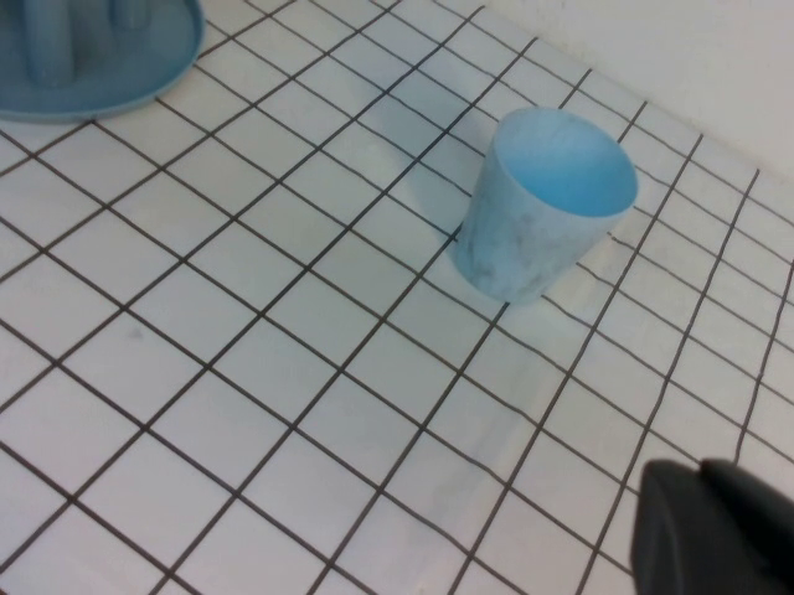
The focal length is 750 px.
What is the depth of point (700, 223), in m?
0.520
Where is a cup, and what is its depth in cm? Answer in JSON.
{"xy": [558, 182], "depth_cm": 41.7}
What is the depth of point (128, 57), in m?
0.446
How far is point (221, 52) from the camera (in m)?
0.477
